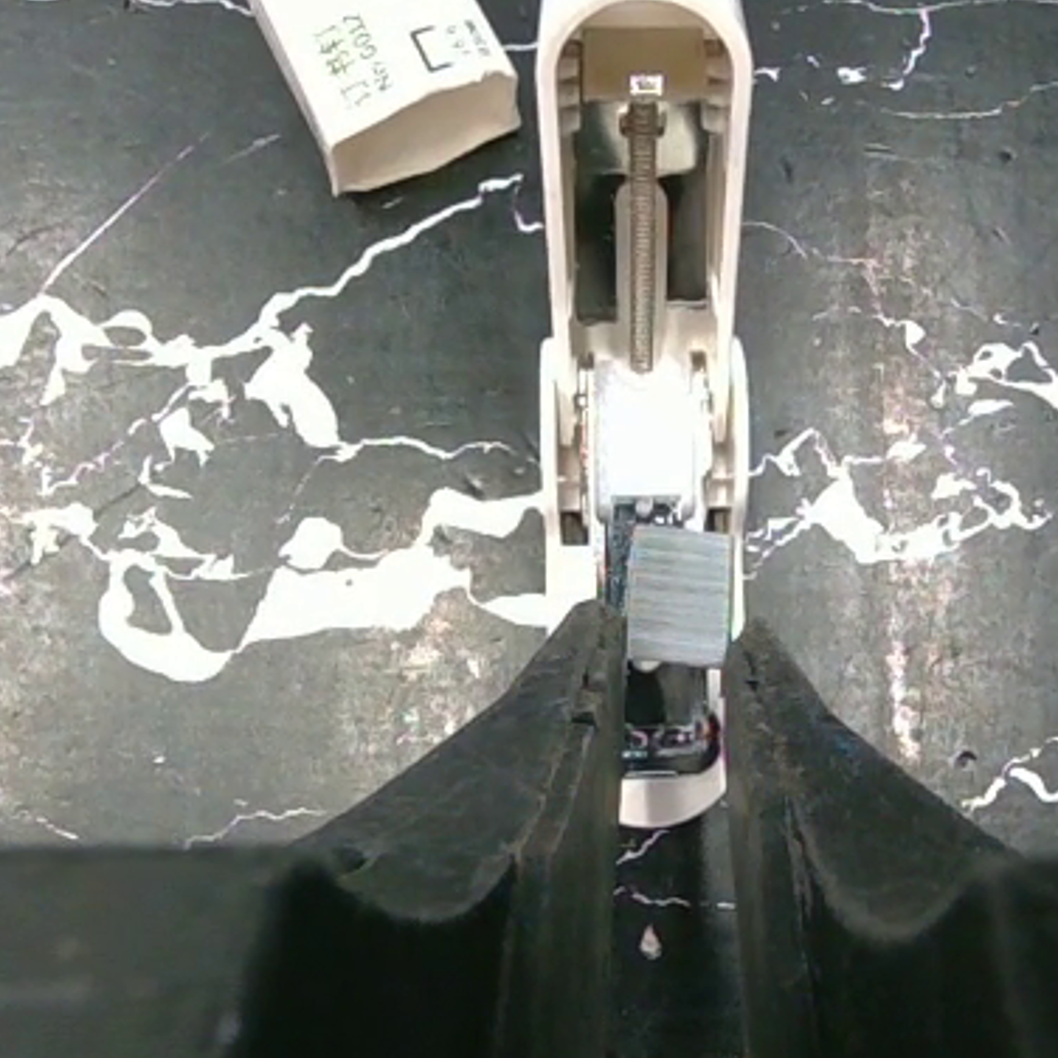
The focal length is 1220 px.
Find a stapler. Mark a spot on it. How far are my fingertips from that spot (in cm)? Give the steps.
Where the fingertips would meet: at (673, 632), depth ≈ 14.9 cm
Stapler: at (642, 68), depth ≈ 12.4 cm
Ahead = object depth - fingertip depth = 12.4 - 14.9 = -2.5 cm
Right of the fingertips ≈ -0.3 cm
Down from the fingertips ≈ -6.0 cm
Distance = √(ahead² + right² + down²) = √((-2.5)² + (-0.3)² + (-6.0)²) = 6.5 cm
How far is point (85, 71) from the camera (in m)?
0.189
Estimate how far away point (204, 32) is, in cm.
19.2
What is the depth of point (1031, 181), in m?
0.195
